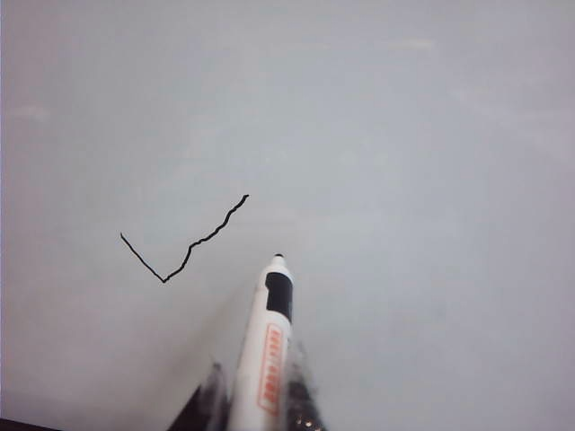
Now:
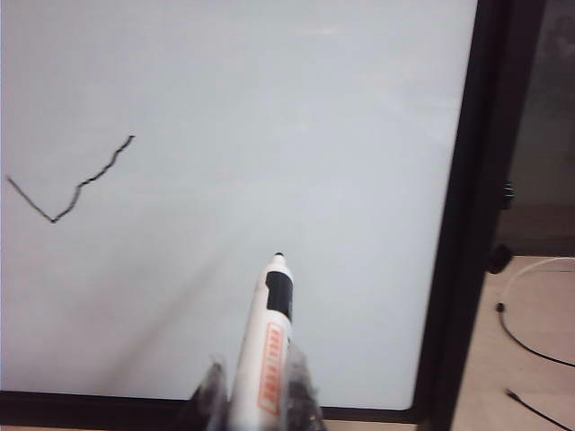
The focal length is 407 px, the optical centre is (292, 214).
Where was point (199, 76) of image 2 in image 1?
[322, 129]
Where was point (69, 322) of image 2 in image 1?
[176, 384]
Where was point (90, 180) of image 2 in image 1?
[202, 241]
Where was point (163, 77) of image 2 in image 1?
[283, 132]
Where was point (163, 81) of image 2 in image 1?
[282, 135]
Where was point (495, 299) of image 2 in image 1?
out of view
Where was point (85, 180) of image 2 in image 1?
[197, 241]
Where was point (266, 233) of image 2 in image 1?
[395, 305]
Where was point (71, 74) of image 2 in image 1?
[186, 131]
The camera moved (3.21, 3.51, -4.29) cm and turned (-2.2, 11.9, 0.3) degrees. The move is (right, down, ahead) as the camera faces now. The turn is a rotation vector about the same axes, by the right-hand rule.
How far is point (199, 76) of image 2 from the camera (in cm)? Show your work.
Match in image 1: (322, 129)
Lens distortion: small
Without the rotation = (322, 129) rotated by (2.2, -11.9, -0.3) degrees = (236, 112)
Parallax in x = 236 - 199 = 37 px
Pixels from centre = 236 - 292 = -56 px
Depth = (focal length * move right - pixels from centre * move ahead) / parallax = (407 * 3.21 - (-56) * (-4.29)) / 37 = (1306.47 - 240.24) / 37 = 1066.23 / 37 = 28.8 cm
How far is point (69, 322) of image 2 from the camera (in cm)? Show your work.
Match in image 1: (176, 384)
Lens distortion: small
Without the rotation = (176, 384) rotated by (2.2, -11.9, -0.3) degrees = (81, 380)
Parallax in y = 380 - 322 = 58 px
Pixels from centre = 380 - 214 = 166 px
Depth = (focal length * move down - pixels from centre * move ahead) / parallax = (407 * 3.51 - 166 * (-4.29)) / 58 = (1428.57 - (-712.14)) / 58 = 2140.71 / 58 = 36.9 cm
